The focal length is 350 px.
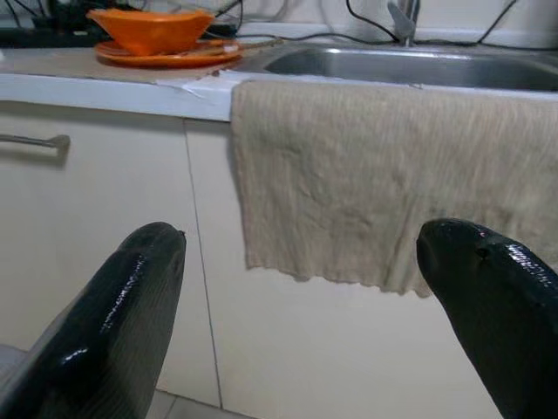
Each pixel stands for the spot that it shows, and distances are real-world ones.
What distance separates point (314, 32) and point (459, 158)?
63.7 cm

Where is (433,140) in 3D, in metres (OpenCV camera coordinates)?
(0.153, -0.060, 0.331)

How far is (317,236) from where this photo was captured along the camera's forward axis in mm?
440

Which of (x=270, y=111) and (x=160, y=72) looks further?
(x=160, y=72)

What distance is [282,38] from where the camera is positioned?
85.0cm

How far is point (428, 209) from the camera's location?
0.371 metres

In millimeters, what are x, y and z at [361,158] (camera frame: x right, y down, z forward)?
(90, -47, 358)

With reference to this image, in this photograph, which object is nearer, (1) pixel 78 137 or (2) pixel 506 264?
(2) pixel 506 264

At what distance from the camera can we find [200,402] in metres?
0.858

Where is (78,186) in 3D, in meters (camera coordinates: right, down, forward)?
(-0.298, -0.026, 0.531)

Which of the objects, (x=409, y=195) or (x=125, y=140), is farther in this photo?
(x=125, y=140)

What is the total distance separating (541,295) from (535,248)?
1.271 feet

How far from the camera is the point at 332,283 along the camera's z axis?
492 millimetres

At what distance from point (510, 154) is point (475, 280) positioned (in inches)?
12.08

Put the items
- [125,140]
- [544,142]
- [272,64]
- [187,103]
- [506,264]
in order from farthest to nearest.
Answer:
[272,64]
[125,140]
[187,103]
[544,142]
[506,264]

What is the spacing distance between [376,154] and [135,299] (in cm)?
32.1

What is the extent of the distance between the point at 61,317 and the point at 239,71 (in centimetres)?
44.6

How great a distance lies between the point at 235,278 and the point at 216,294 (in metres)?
0.057

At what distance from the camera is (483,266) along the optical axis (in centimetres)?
7.3

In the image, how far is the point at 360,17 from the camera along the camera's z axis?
0.797m

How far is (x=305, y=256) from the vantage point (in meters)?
0.466

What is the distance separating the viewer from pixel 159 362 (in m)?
0.080

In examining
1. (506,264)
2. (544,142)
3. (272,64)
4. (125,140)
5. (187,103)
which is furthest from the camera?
(272,64)
